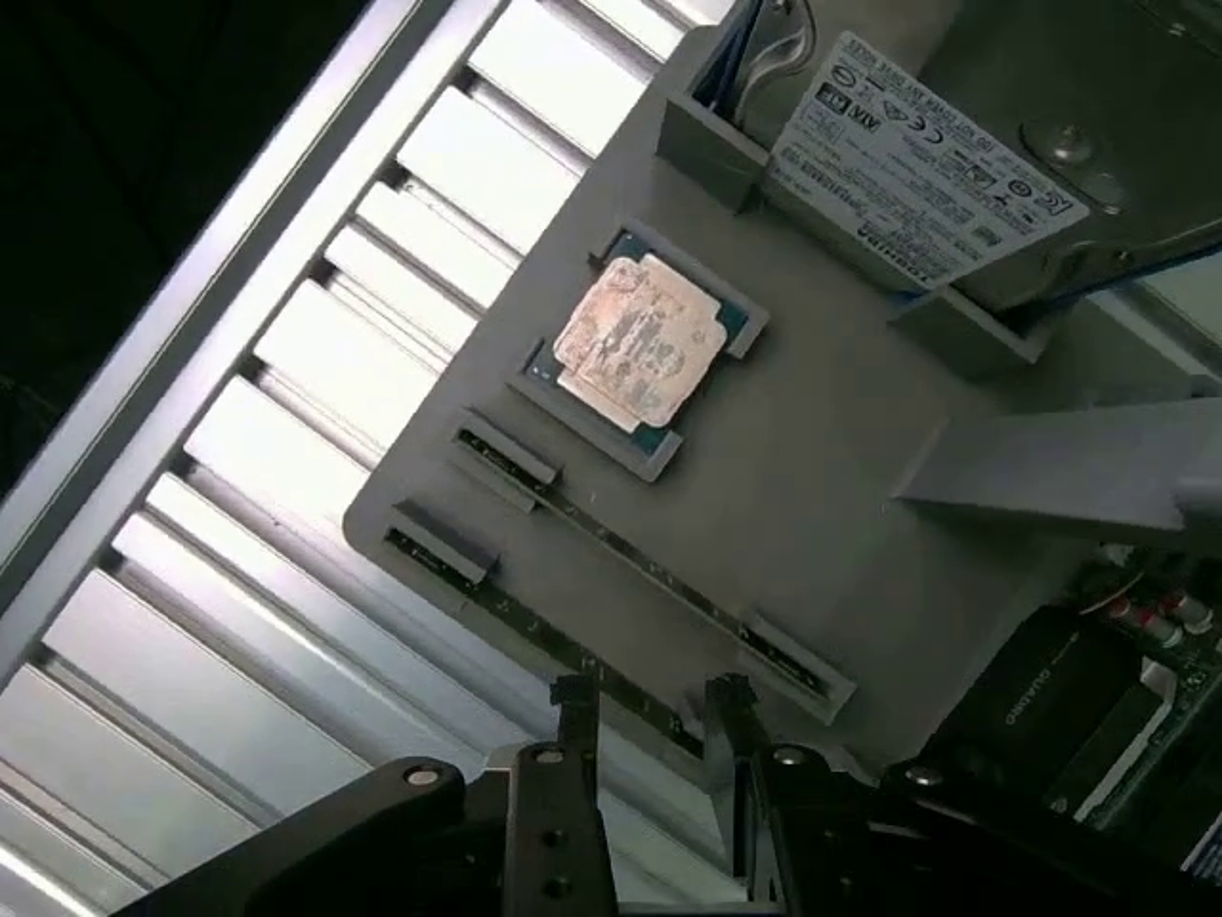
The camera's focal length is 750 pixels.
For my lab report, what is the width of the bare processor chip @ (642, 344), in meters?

0.044 meters

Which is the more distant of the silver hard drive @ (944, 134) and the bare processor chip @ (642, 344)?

the bare processor chip

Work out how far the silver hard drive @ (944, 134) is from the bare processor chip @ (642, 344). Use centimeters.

10.1 centimeters

